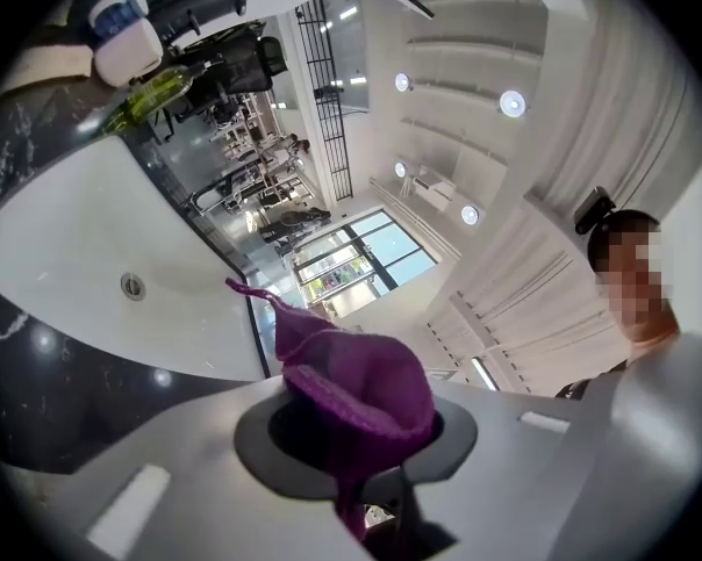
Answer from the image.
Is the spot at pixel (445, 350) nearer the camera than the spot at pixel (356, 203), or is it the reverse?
The spot at pixel (445, 350).

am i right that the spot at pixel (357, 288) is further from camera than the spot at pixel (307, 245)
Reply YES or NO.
NO.

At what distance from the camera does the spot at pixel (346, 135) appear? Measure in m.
~4.41 meters.

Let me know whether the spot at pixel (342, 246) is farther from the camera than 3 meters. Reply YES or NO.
YES.

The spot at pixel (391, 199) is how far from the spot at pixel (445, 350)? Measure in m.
~5.11 meters.

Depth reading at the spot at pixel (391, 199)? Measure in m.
~5.84 meters.

